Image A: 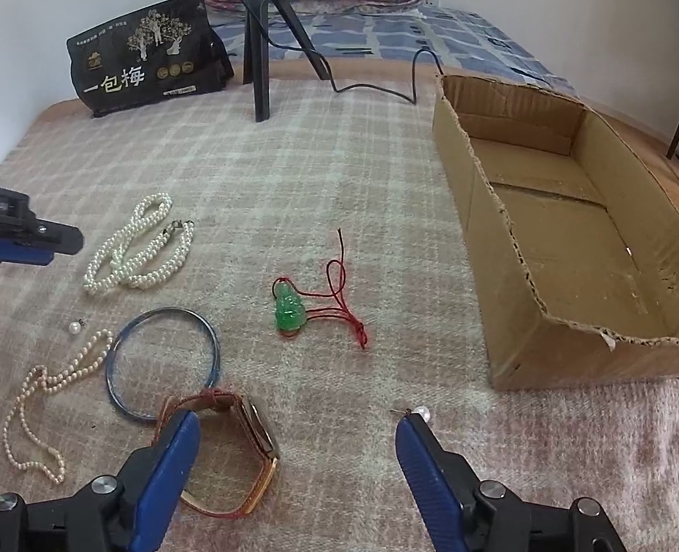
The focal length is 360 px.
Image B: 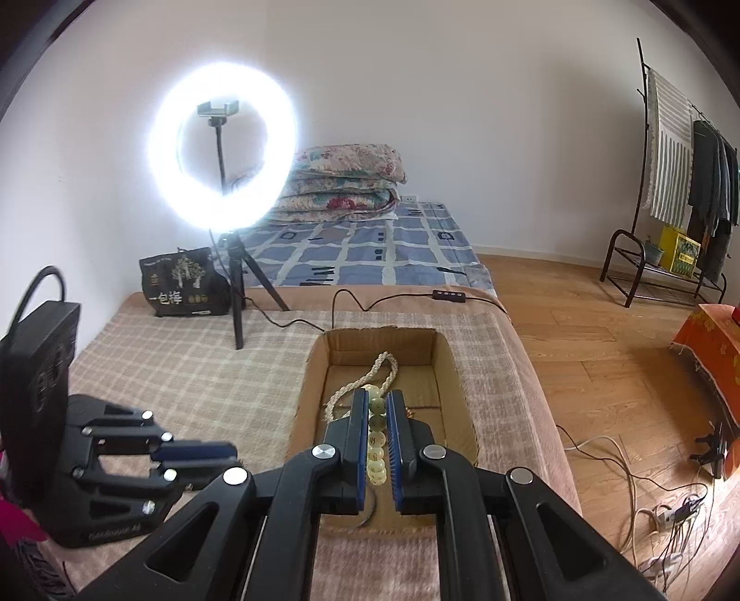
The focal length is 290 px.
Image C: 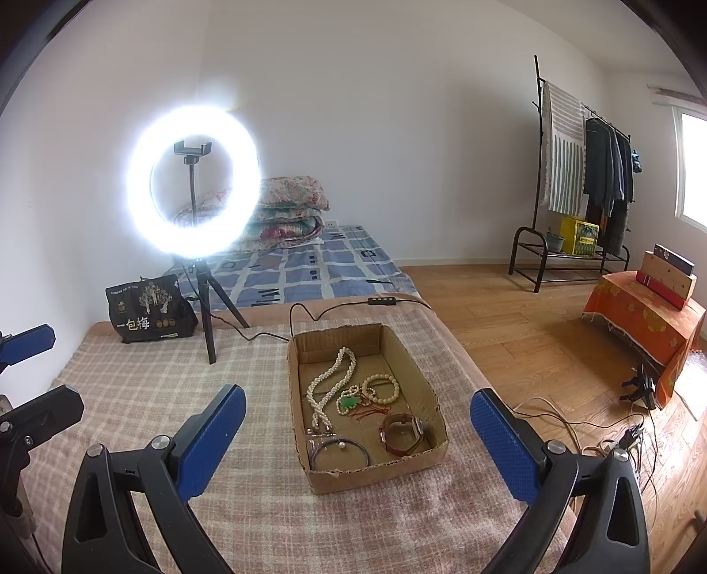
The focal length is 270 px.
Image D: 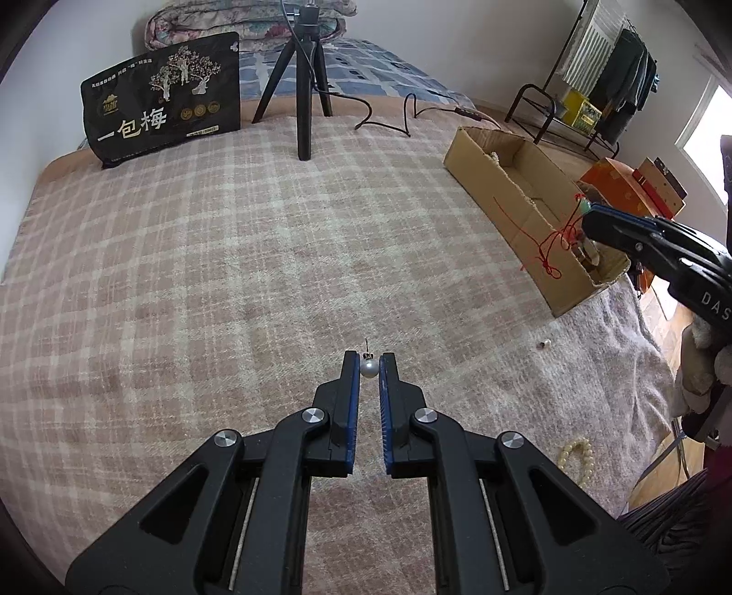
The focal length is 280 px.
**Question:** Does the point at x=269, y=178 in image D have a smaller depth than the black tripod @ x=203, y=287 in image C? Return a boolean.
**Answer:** true

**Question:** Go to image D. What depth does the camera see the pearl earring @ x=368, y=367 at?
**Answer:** about 12cm

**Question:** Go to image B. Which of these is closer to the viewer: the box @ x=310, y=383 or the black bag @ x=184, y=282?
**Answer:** the box

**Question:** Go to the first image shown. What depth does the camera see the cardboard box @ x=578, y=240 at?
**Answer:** about 23cm

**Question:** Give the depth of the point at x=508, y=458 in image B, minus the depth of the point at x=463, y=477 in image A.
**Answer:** 20cm

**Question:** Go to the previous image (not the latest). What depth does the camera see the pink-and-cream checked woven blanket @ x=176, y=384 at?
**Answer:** about 41cm

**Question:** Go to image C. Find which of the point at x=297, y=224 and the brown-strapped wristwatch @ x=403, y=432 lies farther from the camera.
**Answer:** the point at x=297, y=224

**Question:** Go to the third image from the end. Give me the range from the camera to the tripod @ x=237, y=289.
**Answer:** about 46cm

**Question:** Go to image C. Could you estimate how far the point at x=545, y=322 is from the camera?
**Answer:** about 118cm

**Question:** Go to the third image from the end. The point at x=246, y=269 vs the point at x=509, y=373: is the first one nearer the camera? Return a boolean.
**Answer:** false

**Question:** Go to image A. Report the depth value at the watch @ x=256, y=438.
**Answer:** about 14cm

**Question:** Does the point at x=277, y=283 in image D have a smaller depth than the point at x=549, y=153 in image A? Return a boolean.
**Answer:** true

